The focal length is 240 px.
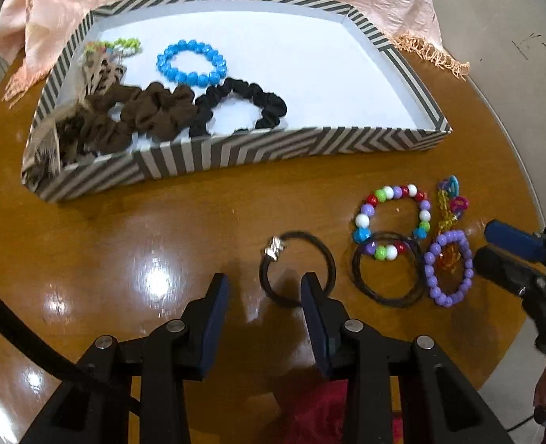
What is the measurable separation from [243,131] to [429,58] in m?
0.421

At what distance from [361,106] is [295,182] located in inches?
4.34

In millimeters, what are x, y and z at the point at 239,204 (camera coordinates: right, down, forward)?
(-20, -11, 146)

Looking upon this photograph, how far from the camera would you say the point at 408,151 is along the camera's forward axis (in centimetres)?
19.5

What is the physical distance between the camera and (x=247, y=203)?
5.80 inches

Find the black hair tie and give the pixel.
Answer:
(298, 268)

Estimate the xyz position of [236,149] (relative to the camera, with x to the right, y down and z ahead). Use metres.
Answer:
(-0.020, -0.039, 0.129)

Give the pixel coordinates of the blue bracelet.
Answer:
(191, 62)

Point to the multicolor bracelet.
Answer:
[393, 217]

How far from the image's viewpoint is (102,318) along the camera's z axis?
0.108m

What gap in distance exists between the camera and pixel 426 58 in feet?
0.965

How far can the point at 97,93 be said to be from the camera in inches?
4.63

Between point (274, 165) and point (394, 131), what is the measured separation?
89mm

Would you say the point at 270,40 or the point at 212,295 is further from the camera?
the point at 270,40

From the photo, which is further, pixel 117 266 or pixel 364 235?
pixel 364 235

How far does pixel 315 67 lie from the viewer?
0.198 metres

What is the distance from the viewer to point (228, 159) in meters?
0.137

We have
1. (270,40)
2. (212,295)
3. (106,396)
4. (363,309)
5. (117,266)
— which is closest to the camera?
(106,396)

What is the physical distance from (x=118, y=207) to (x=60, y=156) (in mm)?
52

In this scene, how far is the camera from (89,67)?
112mm

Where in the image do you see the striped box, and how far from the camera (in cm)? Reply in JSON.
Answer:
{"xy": [250, 149], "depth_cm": 13.3}

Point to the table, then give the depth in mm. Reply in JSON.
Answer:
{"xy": [147, 228], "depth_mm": 130}
